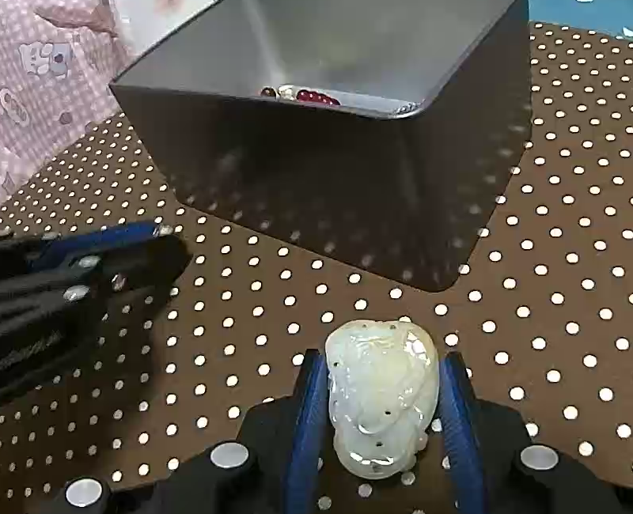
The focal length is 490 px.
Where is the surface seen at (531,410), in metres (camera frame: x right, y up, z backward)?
(0.058, -0.043, -0.120)

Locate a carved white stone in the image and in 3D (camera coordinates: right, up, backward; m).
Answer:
(377,401), at (0.014, -0.035, -0.115)

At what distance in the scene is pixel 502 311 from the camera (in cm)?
14.2

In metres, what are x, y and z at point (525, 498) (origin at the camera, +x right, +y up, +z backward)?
(0.033, -0.040, -0.068)

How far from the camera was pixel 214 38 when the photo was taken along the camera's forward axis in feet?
0.699

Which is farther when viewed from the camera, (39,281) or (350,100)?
(350,100)

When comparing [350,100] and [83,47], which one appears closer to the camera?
[350,100]

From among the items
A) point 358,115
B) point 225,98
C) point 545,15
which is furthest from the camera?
point 545,15

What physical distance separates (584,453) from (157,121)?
18.1 centimetres

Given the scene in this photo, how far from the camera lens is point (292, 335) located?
16.1 cm

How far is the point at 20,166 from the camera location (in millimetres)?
675

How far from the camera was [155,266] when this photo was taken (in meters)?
0.178

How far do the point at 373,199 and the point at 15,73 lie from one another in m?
0.940

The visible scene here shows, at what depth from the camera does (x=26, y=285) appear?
125 mm

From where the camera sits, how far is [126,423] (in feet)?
0.518

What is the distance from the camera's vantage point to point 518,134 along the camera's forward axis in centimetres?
16.8

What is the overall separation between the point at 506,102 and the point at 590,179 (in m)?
0.049

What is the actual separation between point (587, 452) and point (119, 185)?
254 mm
